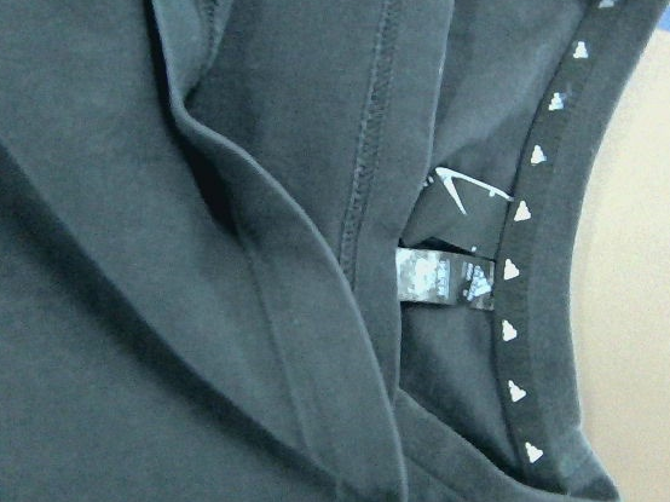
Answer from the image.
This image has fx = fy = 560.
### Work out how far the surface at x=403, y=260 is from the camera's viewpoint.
~6.9 inches

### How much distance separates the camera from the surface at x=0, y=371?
~6.0 inches

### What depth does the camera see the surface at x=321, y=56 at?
~6.6 inches

